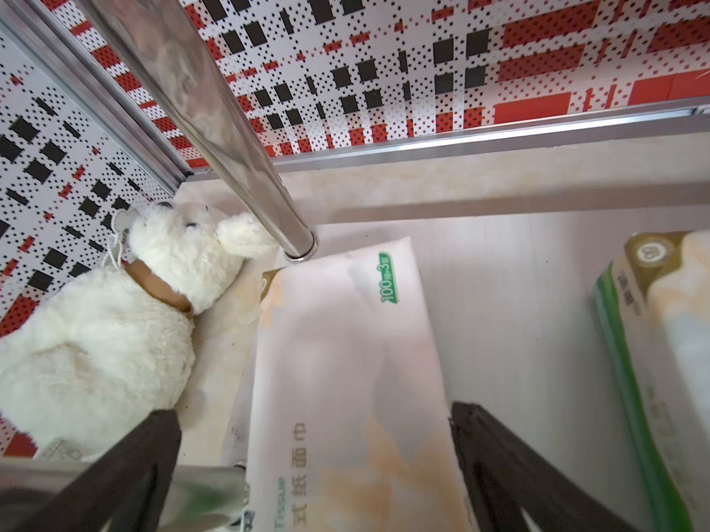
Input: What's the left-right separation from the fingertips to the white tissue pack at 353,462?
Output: Probably 1.4 cm right.
